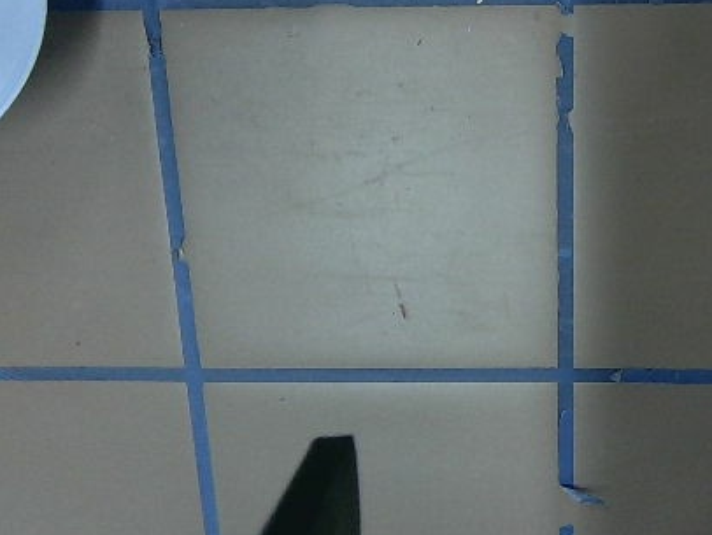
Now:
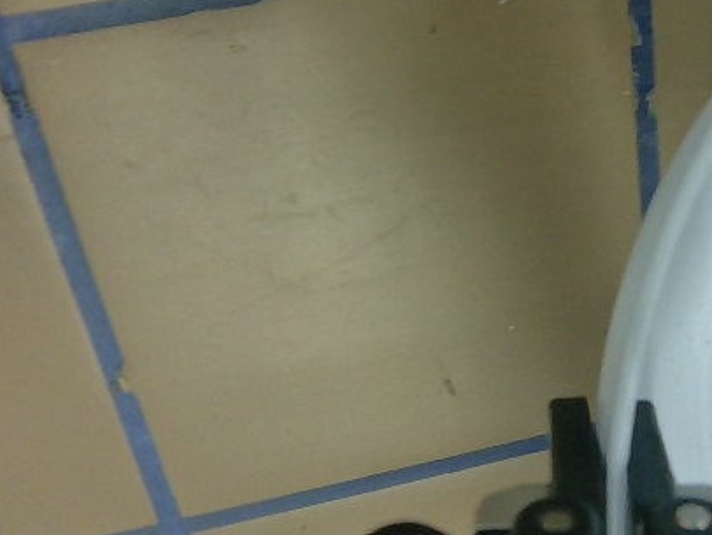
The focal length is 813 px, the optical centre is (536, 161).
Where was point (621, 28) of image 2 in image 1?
[550, 62]
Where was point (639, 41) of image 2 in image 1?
[561, 74]
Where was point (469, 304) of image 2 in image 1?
[421, 246]
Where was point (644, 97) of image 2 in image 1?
[564, 115]
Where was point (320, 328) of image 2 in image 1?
[315, 242]
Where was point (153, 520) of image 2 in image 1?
[181, 364]
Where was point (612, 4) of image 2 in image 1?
[545, 43]
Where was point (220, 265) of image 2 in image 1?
[257, 181]
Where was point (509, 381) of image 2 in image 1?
[444, 315]
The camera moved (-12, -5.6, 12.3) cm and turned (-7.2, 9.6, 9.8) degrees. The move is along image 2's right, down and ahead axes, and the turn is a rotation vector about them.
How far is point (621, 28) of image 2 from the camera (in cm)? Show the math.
Match in image 1: (550, 62)
Lens distortion: small
Without the rotation = (550, 62) rotated by (7.2, -9.6, -9.8) degrees = (385, -35)
Disparity in x = 385 - 621 = -236 px
Pixels from centre = 385 - 536 = -151 px
Depth = (focal length * move right - pixels from centre * move ahead) / disparity = (813 * (-12) - (-151) * 12.3) / (-236) = (-9756 - (-1857.3)) / (-236) = -7898.7 / (-236) = 33.5 cm
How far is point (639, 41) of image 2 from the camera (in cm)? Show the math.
Match in image 1: (561, 74)
Lens distortion: small
Without the rotation = (561, 74) rotated by (7.2, -9.6, -9.8) degrees = (399, -24)
Disparity in x = 399 - 639 = -240 px
Pixels from centre = 399 - 536 = -137 px
Depth = (focal length * move right - pixels from centre * move ahead) / disparity = (813 * (-12) - (-137) * 12.3) / (-240) = (-9756 - (-1685.1)) / (-240) = -8070.9 / (-240) = 33.6 cm
